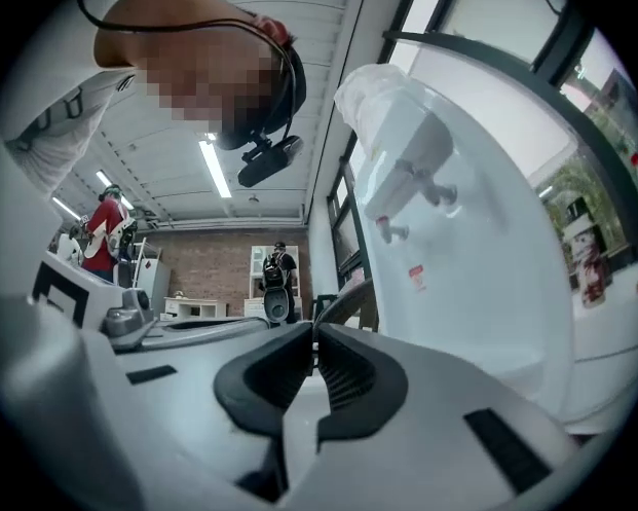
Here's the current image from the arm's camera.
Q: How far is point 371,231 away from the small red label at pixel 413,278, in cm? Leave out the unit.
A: 14.0
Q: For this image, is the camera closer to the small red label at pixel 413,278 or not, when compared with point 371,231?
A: yes
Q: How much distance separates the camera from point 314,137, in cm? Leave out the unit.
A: 196.3
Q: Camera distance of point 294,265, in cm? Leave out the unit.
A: 227.9
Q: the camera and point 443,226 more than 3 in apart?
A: yes
